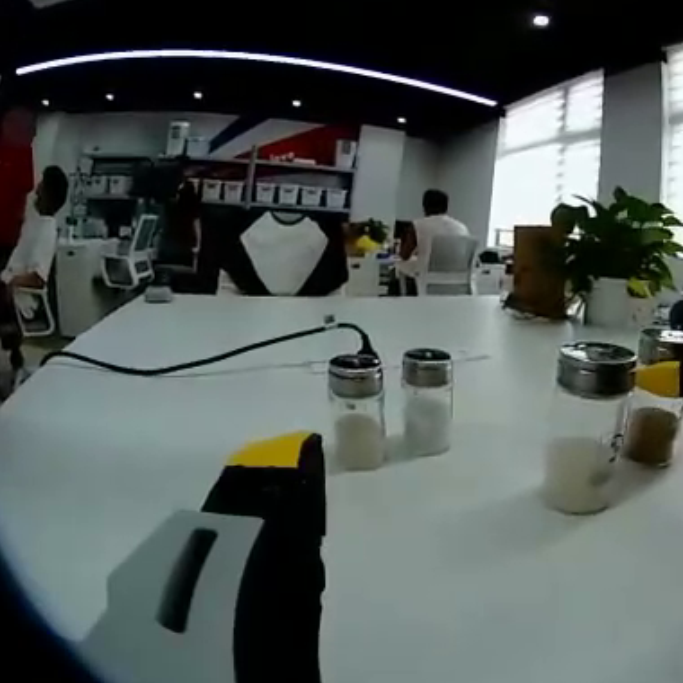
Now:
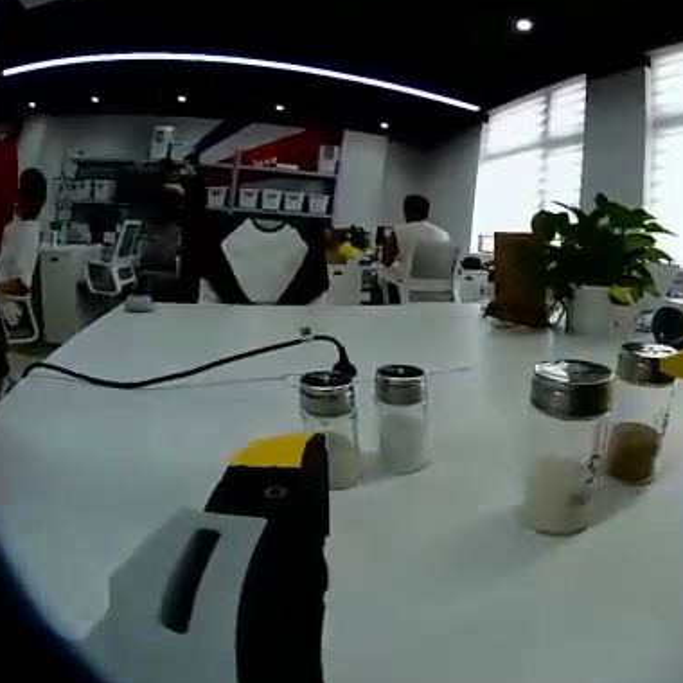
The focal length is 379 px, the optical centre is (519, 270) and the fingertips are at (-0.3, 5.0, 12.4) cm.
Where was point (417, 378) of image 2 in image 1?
[444, 362]
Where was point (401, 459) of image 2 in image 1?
[425, 441]
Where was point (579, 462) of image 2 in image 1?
[602, 442]
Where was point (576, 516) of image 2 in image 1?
[597, 495]
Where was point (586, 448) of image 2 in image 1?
[610, 427]
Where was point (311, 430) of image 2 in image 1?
[339, 411]
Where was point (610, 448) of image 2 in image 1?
[630, 431]
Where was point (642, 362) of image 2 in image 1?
[662, 346]
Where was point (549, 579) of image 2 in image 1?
[567, 558]
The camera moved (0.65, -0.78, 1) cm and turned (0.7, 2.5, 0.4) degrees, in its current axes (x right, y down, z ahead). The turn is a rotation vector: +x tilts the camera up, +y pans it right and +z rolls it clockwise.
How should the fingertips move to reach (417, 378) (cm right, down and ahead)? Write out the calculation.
Same point in image 1: (444, 362)
Lens distortion: too large to triangulate
Depth ~ 28.9 cm
Right of the camera ~ -8.2 cm
Down from the camera ~ 8.7 cm
Offset = (right, down, depth) - fingertips = (-8.2, 8.7, 28.9) - (-0.3, 5.0, 12.4) = (-7.9, 3.7, 16.5) cm
Between the fingers? no
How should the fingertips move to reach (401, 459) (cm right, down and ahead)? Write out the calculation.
Same point in image 1: (425, 441)
Lens distortion: too large to triangulate
Depth ~ 27.9 cm
Right of the camera ~ -9.9 cm
Down from the camera ~ 15.8 cm
Offset = (right, down, depth) - fingertips = (-9.9, 15.8, 27.9) - (-0.3, 5.0, 12.4) = (-9.6, 10.8, 15.5) cm
Between the fingers? no
